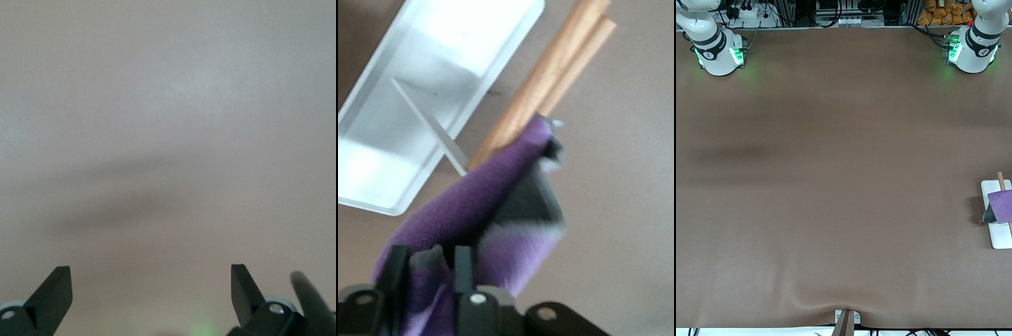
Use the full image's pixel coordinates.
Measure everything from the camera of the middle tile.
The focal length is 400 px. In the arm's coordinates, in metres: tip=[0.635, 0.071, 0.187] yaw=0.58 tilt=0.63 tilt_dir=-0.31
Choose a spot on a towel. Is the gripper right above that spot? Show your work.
Towel: at (486, 222)
Spot straight below the gripper: (432, 284)
Offset right in the image ≈ 0.035 m
Offset up in the image ≈ 0.004 m
Image right, in the arm's axes = (cos(yaw), sin(yaw)) = (cos(0.58), sin(0.58)) = (0.836, 0.548)
Image up, in the arm's axes = (-sin(yaw), cos(yaw)) = (-0.548, 0.836)
Move = offset right × image right + offset up × image up = 0.035 × (0.836, 0.548) + 0.004 × (-0.548, 0.836) = (0.027, 0.023) m
Target = tip + move = (0.635, 0.071) + (0.027, 0.023) = (0.662, 0.094) m
Distance to move = √(0.027² + 0.023²) = 0.035 m
Lined up (within 0.02 m)? 0.035 ≥ 0.02, so no
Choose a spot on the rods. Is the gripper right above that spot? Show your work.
Rods: at (549, 76)
Spot straight below the gripper: (432, 284)
Offset right in the image ≈ 0.097 m
Offset up in the image ≈ 0.048 m
Image right, in the arm's axes = (cos(yaw), sin(yaw)) = (cos(0.58), sin(0.58)) = (0.836, 0.548)
Image up, in the arm's axes = (-sin(yaw), cos(yaw)) = (-0.548, 0.836)
Move = offset right × image right + offset up × image up = 0.097 × (0.836, 0.548) + 0.048 × (-0.548, 0.836) = (0.055, 0.093) m
Target = tip + move = (0.635, 0.071) + (0.055, 0.093) = (0.690, 0.164) m
Distance to move = √(0.055² + 0.093²) = 0.108 m
Lined up (within 0.02 m)? 0.108 ≥ 0.02, so no
